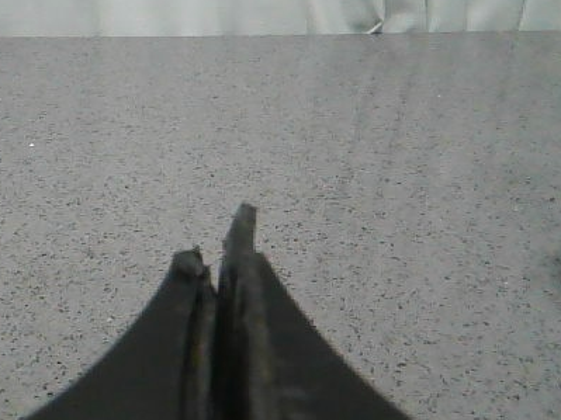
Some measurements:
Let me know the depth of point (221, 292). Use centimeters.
Around 12.2 cm.
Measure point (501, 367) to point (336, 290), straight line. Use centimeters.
Around 9.4 cm.
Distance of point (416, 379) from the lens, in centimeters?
Around 35.8 cm.
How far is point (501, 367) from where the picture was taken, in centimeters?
Around 36.9 cm.
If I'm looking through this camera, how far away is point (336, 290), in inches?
Around 16.2 in.
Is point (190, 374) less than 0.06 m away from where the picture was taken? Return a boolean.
False
